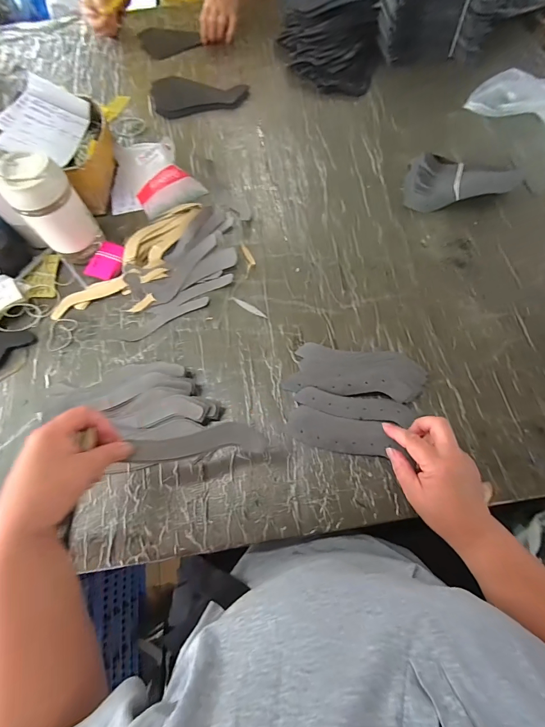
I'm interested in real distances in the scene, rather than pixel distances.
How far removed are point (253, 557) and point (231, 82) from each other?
36.05 inches

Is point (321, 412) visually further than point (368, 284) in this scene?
No

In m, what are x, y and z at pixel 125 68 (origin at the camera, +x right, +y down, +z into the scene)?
(-0.337, -0.676, 0.755)

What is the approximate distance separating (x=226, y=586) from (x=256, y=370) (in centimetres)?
26.9

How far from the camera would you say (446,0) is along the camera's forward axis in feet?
2.136

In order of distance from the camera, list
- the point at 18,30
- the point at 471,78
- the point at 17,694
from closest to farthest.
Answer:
the point at 17,694
the point at 471,78
the point at 18,30

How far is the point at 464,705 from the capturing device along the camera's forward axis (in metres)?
0.192

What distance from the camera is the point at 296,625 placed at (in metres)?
0.235

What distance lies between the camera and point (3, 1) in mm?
1088

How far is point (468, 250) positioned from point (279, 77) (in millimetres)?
560

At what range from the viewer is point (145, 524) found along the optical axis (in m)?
0.404

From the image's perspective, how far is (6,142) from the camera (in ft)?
1.727

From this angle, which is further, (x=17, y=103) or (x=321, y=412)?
(x=17, y=103)

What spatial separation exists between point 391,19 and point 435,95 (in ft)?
0.614

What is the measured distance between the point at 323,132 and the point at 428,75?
0.922ft

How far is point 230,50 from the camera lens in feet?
2.527

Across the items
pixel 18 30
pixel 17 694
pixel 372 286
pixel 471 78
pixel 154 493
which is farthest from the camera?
pixel 18 30

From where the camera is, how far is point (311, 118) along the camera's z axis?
0.675 meters

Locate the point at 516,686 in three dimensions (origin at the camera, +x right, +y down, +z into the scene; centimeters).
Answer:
(14.9, 19.7, 20.1)

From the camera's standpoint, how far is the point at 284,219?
0.578 m

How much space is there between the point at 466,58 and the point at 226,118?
53.8cm

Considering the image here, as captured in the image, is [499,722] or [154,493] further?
[154,493]

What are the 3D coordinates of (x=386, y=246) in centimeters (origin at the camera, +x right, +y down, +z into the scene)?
(19.2, -19.6, 55.3)
